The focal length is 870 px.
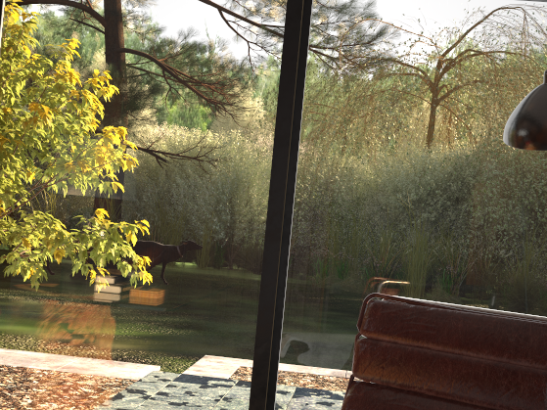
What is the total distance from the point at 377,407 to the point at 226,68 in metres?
1.24

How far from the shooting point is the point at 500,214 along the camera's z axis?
284 cm

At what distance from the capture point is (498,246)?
284 centimetres

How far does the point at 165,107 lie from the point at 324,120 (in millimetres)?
536

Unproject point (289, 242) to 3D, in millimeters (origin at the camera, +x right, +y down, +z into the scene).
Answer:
(53, 125, 2915)

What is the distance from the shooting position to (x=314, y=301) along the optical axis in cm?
290

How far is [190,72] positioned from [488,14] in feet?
3.32

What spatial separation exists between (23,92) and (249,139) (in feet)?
2.61

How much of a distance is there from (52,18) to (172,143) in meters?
0.60

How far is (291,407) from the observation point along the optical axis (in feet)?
9.52

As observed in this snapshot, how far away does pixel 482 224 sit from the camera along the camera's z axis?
9.35ft

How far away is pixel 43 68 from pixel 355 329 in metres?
1.38

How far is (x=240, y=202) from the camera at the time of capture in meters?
2.90

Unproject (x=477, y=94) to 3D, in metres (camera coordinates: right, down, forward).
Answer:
(0.67, -0.37, 2.86)

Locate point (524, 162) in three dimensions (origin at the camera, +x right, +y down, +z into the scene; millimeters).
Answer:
(826, -138, 2840)

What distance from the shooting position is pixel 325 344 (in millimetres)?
2895

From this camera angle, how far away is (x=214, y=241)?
2901 millimetres

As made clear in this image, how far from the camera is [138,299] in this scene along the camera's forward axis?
2.92 metres
